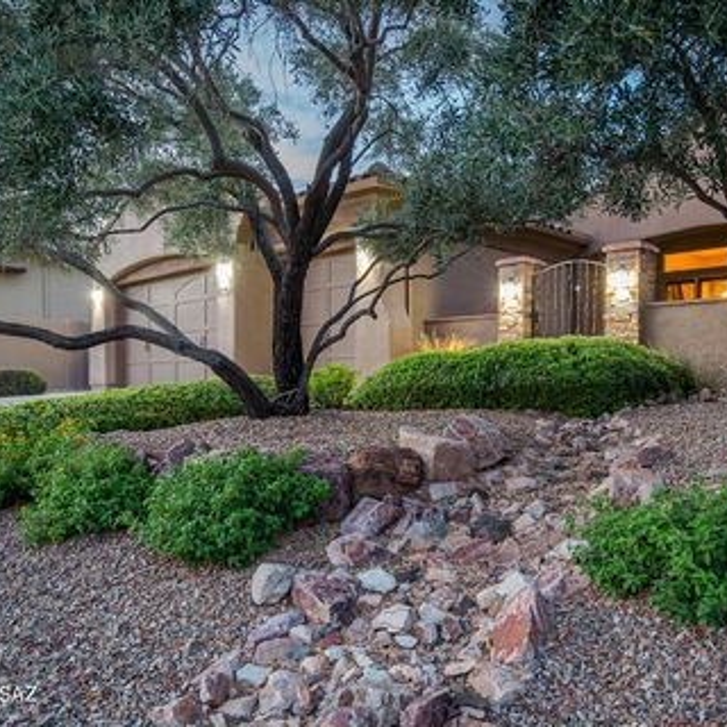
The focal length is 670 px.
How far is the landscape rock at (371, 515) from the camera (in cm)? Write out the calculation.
Edges: (340, 532), (402, 509)
True size ~ 41.6 cm
Size in the image = sqrt((402 - 340)**2 + (532 - 509)**2) = 66 px
Depth = focal length * true size / size in the image = 670 * 41.6 / 66 = 422.3 cm
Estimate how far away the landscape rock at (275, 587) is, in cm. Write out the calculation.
Edges: (249, 584), (292, 584)
True size ~ 22.4 cm
Size in the image = 292 - 249 = 43 px
Depth = focal length * true size / size in the image = 670 * 22.4 / 43 = 349.0 cm
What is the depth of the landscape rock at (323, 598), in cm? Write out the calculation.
Edges: (290, 597), (356, 597)
True size ~ 33.0 cm
Size in the image = 356 - 290 = 66 px
Depth = focal length * true size / size in the image = 670 * 33.0 / 66 = 335.0 cm
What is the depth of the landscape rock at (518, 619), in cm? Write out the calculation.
Edges: (534, 584), (503, 663)
True size ~ 35.9 cm
Size in the image = sqrt((534 - 503)**2 + (663 - 584)**2) = 85 px
Depth = focal length * true size / size in the image = 670 * 35.9 / 85 = 283.0 cm
